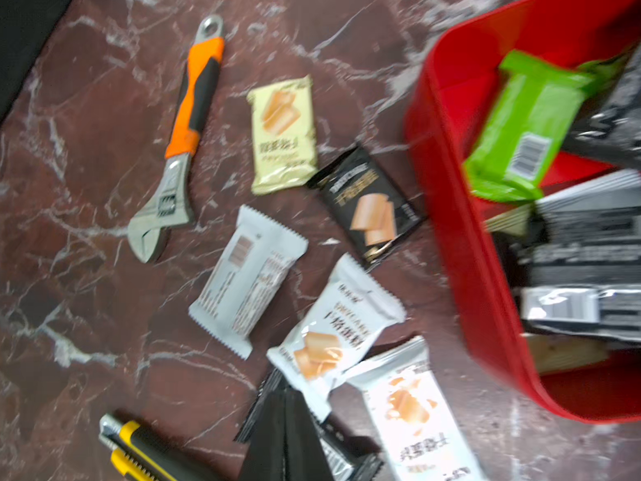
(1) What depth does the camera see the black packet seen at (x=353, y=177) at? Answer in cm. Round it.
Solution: That's 19 cm.
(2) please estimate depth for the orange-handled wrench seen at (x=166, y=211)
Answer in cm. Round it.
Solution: Looks like 22 cm.
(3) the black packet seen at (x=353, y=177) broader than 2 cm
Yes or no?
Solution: Yes
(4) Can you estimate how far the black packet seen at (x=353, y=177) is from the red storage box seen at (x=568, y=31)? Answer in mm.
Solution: Approximately 146 mm.
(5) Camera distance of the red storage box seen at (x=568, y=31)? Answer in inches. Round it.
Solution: Roughly 6 in.
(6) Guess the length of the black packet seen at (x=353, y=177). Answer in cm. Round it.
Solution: It's about 7 cm long.
